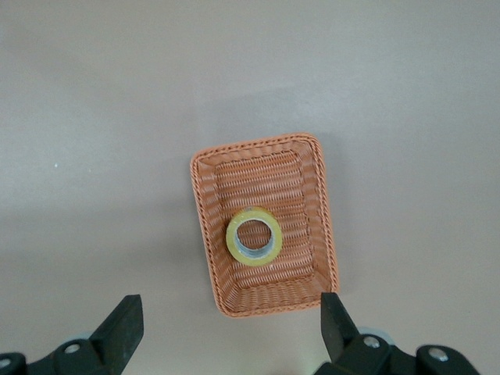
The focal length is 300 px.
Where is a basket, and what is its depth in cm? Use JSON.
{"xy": [275, 173], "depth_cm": 58.6}
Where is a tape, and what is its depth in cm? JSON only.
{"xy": [251, 257], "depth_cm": 57.3}
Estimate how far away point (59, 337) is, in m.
0.662
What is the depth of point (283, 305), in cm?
55.9
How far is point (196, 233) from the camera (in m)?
0.613
